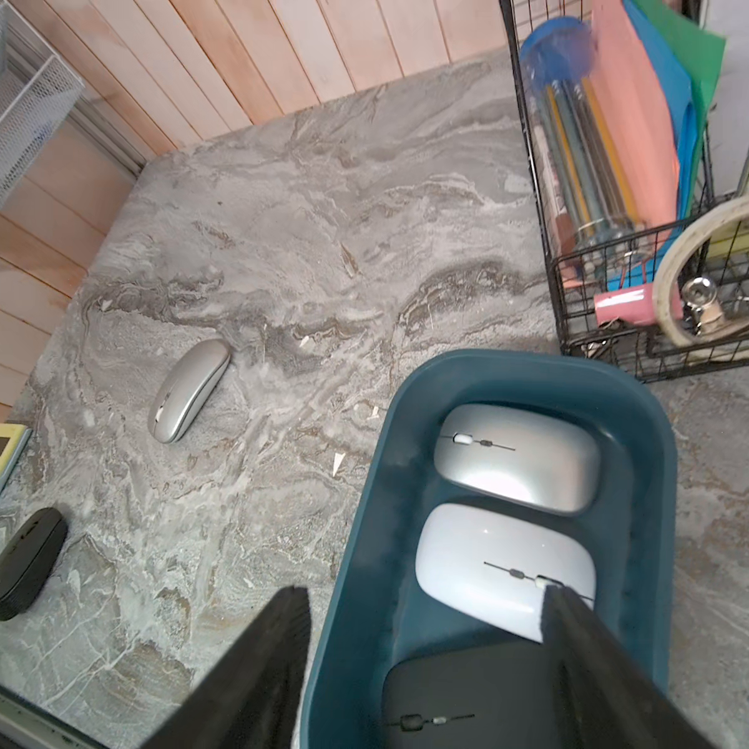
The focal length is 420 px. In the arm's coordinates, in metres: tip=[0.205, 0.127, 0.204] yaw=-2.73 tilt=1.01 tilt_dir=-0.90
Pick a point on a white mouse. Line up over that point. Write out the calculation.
White mouse: pixel (502, 571)
Spot straight below the gripper: (544, 612)
Gap right in the image ≈ -0.022 m
Gap up in the image ≈ 0.020 m
Image right, in the arm's axes = (cos(yaw), sin(yaw)) = (cos(-2.73), sin(-2.73)) = (-0.916, -0.400)
Image up, in the arm's axes = (-sin(yaw), cos(yaw)) = (0.400, -0.916)
Move = gap right × image right + gap up × image up = -0.022 × (-0.916, -0.400) + 0.020 × (0.400, -0.916) = (0.028, -0.010) m
Goal = tip + move = (0.205, 0.127) + (0.028, -0.010) = (0.233, 0.117) m
Distance to move = √(0.028² + (-0.010)²) = 0.030 m
Lined up already (within 0.02 m)? 0.030 ≥ 0.02, so no
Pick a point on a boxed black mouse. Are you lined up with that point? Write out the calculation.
Boxed black mouse: pixel (464, 707)
Spot straight below the gripper: (544, 612)
Gap right in the image ≈ -0.048 m
Gap up in the image ≈ -0.042 m
Image right, in the arm's axes = (cos(yaw), sin(yaw)) = (cos(-2.73), sin(-2.73)) = (-0.916, -0.400)
Image up, in the arm's axes = (-sin(yaw), cos(yaw)) = (0.400, -0.916)
Move = gap right × image right + gap up × image up = -0.048 × (-0.916, -0.400) + (-0.042) × (0.400, -0.916) = (0.027, 0.058) m
Goal = tip + move = (0.205, 0.127) + (0.027, 0.058) = (0.232, 0.185) m
Distance to move = √(0.027² + 0.058²) = 0.064 m
Lined up (within 0.02 m)? 0.064 ≥ 0.02, so no
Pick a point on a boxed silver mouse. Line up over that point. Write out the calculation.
Boxed silver mouse: pixel (518, 457)
Spot straight below the gripper: (544, 612)
Gap right in the image ≈ -0.006 m
Gap up in the image ≈ 0.082 m
Image right, in the arm's axes = (cos(yaw), sin(yaw)) = (cos(-2.73), sin(-2.73)) = (-0.916, -0.400)
Image up, in the arm's axes = (-sin(yaw), cos(yaw)) = (0.400, -0.916)
Move = gap right × image right + gap up × image up = -0.006 × (-0.916, -0.400) + 0.082 × (0.400, -0.916) = (0.038, -0.073) m
Goal = tip + move = (0.205, 0.127) + (0.038, -0.073) = (0.243, 0.054) m
Distance to move = √(0.038² + (-0.073)²) = 0.082 m
Lined up already (within 0.02 m)? 0.082 ≥ 0.02, so no
